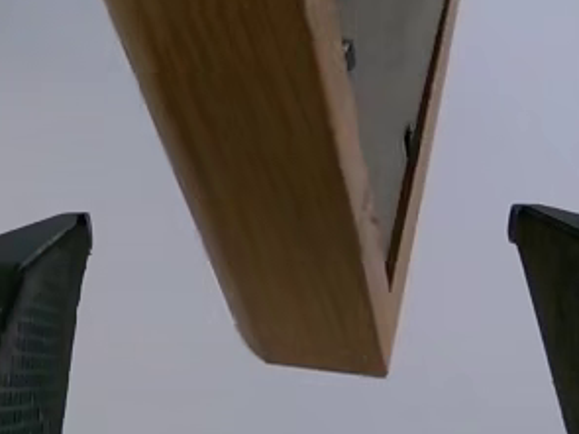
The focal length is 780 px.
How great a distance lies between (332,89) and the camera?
87mm

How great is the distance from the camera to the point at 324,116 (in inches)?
3.39

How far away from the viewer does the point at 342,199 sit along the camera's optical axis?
96 mm

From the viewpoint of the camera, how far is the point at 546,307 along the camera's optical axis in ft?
0.338

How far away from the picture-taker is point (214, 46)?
84mm

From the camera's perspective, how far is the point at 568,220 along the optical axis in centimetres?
9.7

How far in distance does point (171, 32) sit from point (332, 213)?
1.19 inches

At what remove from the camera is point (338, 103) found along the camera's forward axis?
0.087 m

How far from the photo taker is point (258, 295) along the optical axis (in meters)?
0.112

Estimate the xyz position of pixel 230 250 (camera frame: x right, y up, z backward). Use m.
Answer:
(-0.008, -0.004, -0.106)

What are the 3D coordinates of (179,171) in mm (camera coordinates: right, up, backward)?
(-14, 6, -99)

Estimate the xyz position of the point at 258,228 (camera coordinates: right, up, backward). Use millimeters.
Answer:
(-4, -1, -102)

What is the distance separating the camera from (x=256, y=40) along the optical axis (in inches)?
3.23
